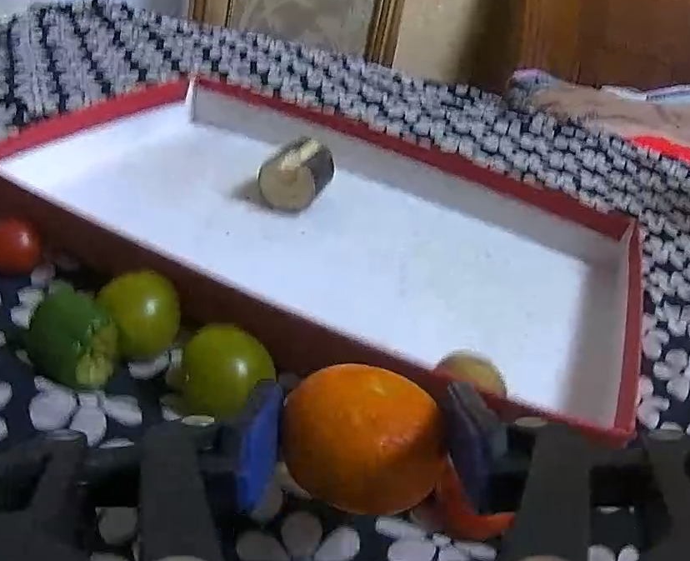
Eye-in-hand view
- From where the camera stands, is point (662, 227) or point (540, 36) closer?
= point (662, 227)
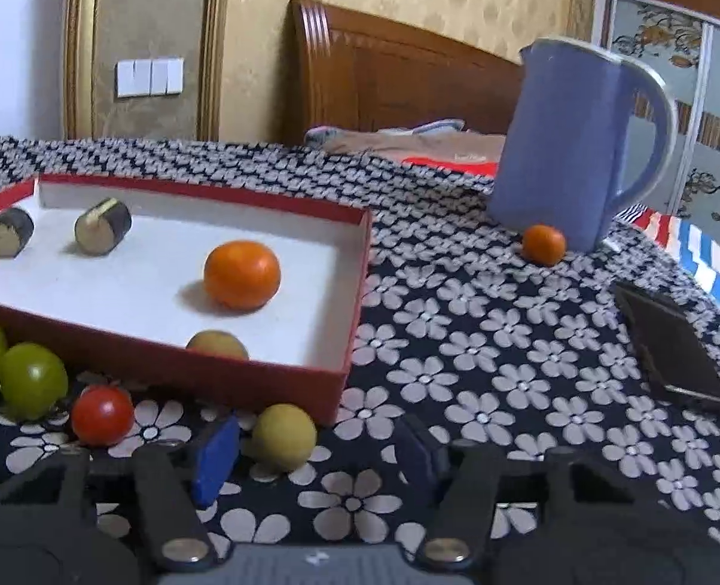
- From where the camera stands, is point (311, 234) or point (209, 89) closer?
= point (311, 234)
